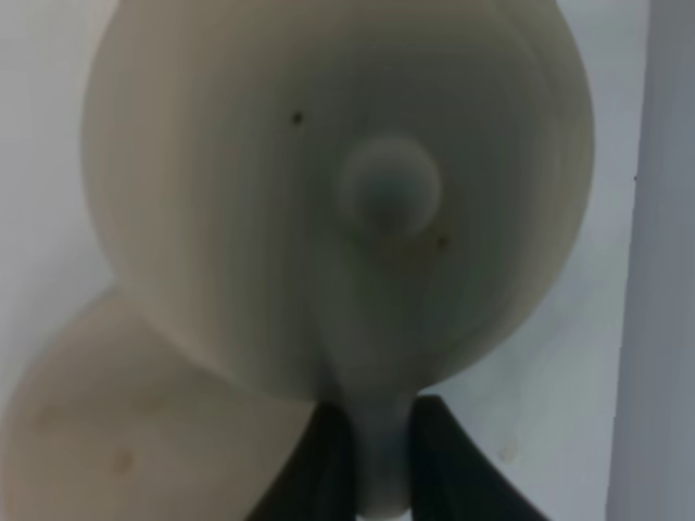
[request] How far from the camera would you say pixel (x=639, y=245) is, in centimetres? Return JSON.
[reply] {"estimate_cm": 31.5}
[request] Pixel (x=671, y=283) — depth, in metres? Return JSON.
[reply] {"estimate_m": 0.335}
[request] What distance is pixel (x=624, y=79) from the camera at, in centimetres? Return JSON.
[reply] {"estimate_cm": 27.1}
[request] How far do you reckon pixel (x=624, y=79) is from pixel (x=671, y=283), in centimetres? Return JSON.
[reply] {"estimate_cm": 11.8}
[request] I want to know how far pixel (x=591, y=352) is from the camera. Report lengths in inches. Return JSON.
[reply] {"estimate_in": 12.1}
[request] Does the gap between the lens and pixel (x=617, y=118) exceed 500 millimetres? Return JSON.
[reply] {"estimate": false}
